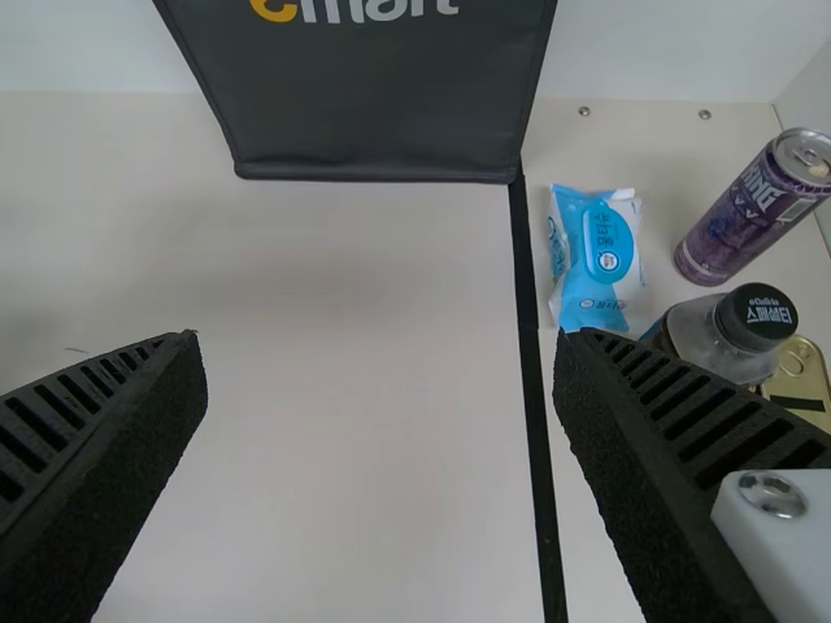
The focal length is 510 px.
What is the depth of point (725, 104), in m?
0.601
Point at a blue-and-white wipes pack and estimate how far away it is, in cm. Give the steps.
Pixel: (592, 227)
Edge pixels: (551, 260), (640, 259)
Apparent size = sqrt((640 - 551)**2 + (260 - 259)**2) = 89 px
Physical size ~ 7.9 cm
Depth = focal length * physical size / apparent size = 510 * 7.9 / 89 = 45.3 cm
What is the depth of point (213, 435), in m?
0.428
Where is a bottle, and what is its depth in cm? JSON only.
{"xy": [729, 334], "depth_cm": 30.4}
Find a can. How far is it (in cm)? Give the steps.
Pixel: (786, 181)
Edge pixels: (735, 181), (781, 236)
Apparent size = sqrt((781 - 735)**2 + (236 - 181)**2) = 72 px
Physical size ~ 5.5 cm
Depth = focal length * physical size / apparent size = 510 * 5.5 / 72 = 39.0 cm
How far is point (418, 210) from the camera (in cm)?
52.7
